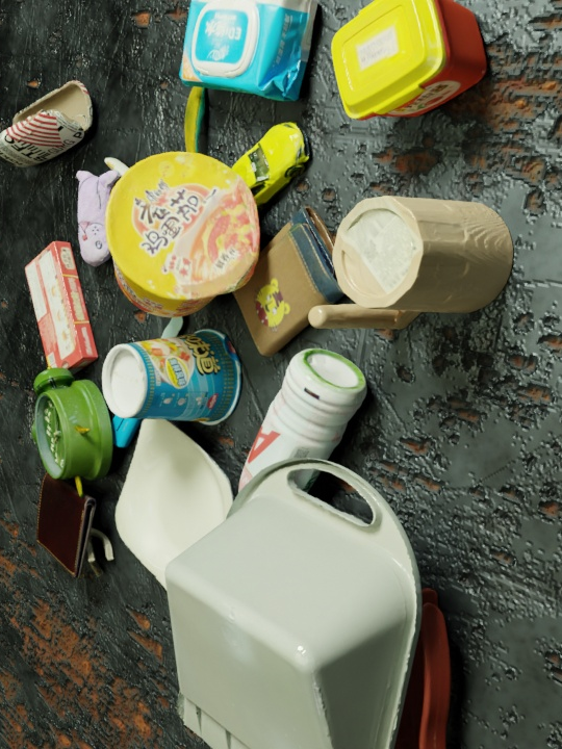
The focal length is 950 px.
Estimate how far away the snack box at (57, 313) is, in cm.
115.4
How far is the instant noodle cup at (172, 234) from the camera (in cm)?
87.8
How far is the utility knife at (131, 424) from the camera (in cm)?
102.9
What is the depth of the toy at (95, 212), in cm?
106.8
